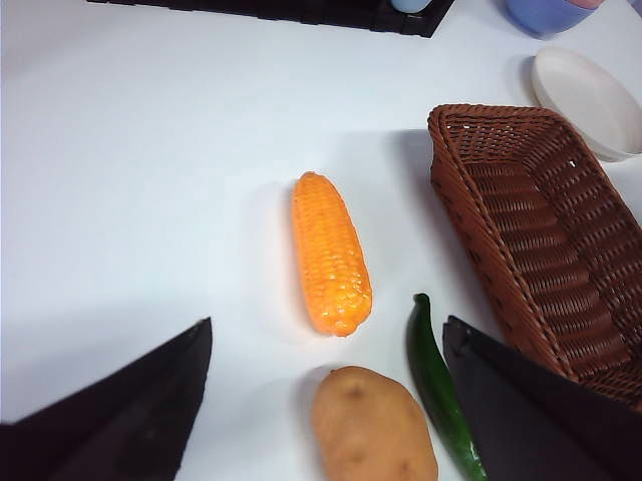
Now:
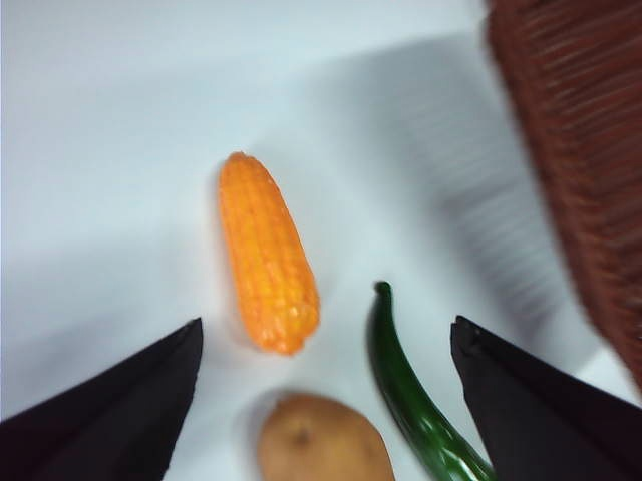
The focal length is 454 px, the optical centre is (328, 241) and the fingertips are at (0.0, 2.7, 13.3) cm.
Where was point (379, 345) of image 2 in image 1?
[417, 344]
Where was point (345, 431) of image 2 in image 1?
[392, 392]
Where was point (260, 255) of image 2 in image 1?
[327, 248]
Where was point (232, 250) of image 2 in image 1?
[303, 243]
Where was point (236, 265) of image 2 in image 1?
[305, 255]
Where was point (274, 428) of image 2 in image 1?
[333, 383]
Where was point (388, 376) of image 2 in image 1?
[424, 370]
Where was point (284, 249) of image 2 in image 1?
[347, 246]
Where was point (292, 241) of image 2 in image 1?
[354, 241]
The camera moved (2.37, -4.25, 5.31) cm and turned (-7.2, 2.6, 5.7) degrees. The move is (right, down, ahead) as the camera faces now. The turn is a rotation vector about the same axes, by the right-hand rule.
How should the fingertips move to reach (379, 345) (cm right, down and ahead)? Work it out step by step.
Same point in image 1: (417, 344)
Lens distortion: small
Corrected for the turn = (417, 344) rotated by (7.2, -2.6, -5.7) degrees = (401, 277)
Parallax in y = 277 - 345 = -68 px
Pixels from centre = 277 - 241 = 36 px
Depth = (focal length × move down - pixels from centre × move ahead) / parallax = (454 × (-4.25) - 36 × 5.31) / (-68) = (-1929.5 - 191.16) / (-68) = -2120.66 / (-68) = 31.2 cm
Right of the camera = (x - centre x) × depth / focal length = (379 - 328) × 31.2 / 454 = 3.5 cm
Down from the camera = (y - centre y) × depth / focal length = (345 - 241) × 31.2 / 454 = 7.1 cm
Offset = (right, down, depth) - fingertips = (3.5, 7.1, 31.2) - (0.0, 2.7, 13.3) = (3.5, 4.4, 17.9) cm
Would the fingertips close on that exact spot? no
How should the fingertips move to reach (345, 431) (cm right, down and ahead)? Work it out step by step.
Same point in image 1: (392, 392)
Lens distortion: small
Corrected for the turn = (392, 392) rotated by (7.2, -2.6, -5.7) degrees = (381, 325)
Parallax in y = 325 - 431 = -106 px
Pixels from centre = 325 - 241 = 84 px
Depth = (focal length × move down - pixels from centre × move ahead) / parallax = (454 × (-4.25) - 84 × 5.31) / (-106) = (-1929.5 - 446.04) / (-106) = -2375.54 / (-106) = 22.4 cm
Right of the camera = (x - centre x) × depth / focal length = (345 - 328) × 22.4 / 454 = 0.8 cm
Down from the camera = (y - centre y) × depth / focal length = (431 - 241) × 22.4 / 454 = 9.4 cm
Offset = (right, down, depth) - fingertips = (0.8, 9.4, 22.4) - (0.0, 2.7, 13.3) = (0.8, 6.7, 9.1) cm
Would the fingertips close on that exact spot? no
